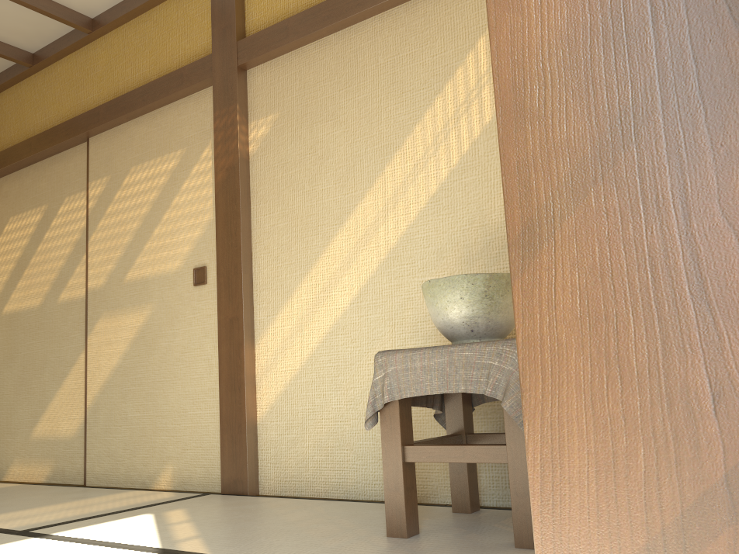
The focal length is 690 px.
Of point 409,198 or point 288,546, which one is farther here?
point 409,198

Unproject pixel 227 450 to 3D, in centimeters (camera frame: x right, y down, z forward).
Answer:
(-71, 87, 344)

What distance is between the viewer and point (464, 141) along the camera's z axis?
2927mm

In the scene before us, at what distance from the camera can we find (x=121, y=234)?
4265 millimetres

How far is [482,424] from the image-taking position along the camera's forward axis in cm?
275

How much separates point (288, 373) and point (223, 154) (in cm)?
123

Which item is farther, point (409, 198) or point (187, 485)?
point (187, 485)

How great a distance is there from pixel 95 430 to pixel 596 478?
428 centimetres

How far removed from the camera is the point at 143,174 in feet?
13.8

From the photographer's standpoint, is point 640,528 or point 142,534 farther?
point 142,534

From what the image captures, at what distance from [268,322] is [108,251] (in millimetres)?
1472

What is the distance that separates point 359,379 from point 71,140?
2.81m

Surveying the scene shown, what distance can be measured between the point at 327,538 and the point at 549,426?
1958mm

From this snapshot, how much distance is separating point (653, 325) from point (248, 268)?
3.24 m

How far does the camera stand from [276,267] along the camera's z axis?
11.4 feet

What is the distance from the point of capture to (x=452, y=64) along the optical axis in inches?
118

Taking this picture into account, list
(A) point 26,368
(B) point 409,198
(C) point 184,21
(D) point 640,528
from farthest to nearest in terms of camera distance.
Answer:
(A) point 26,368 > (C) point 184,21 > (B) point 409,198 > (D) point 640,528

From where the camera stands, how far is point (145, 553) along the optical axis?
2158mm

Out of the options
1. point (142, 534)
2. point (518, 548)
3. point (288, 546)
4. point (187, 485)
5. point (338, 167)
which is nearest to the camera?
point (518, 548)

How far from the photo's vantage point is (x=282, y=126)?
3.55 m

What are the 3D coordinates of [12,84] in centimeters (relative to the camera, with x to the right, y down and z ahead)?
(-268, -145, 520)

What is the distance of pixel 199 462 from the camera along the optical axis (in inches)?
144

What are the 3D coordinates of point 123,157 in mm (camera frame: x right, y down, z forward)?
(-1539, -747, 4330)
